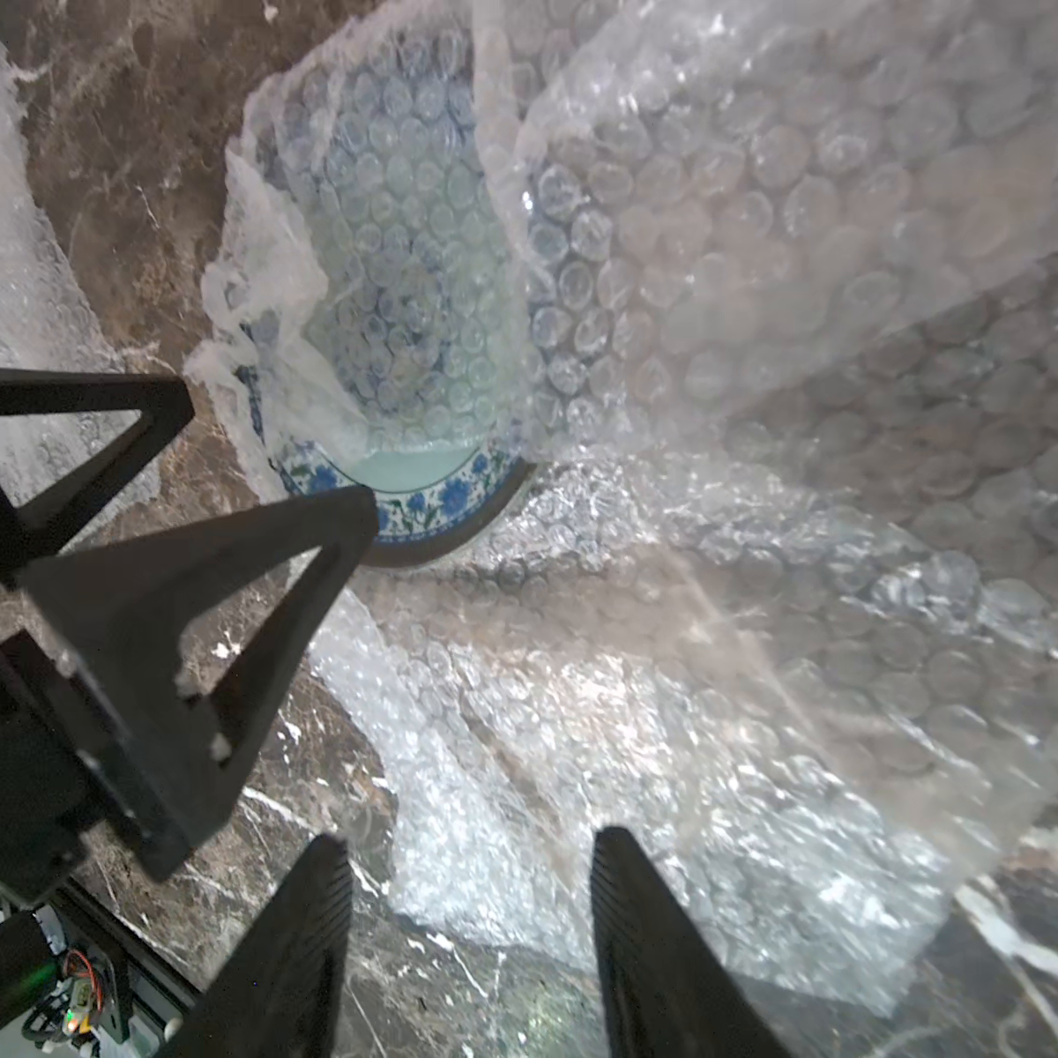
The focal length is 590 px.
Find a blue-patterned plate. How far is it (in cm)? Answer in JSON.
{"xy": [445, 494], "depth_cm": 19.9}
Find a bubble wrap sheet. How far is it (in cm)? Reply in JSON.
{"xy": [792, 641], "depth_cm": 15.1}
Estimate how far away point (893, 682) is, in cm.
14.0
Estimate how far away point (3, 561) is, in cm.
17.8
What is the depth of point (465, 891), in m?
0.23
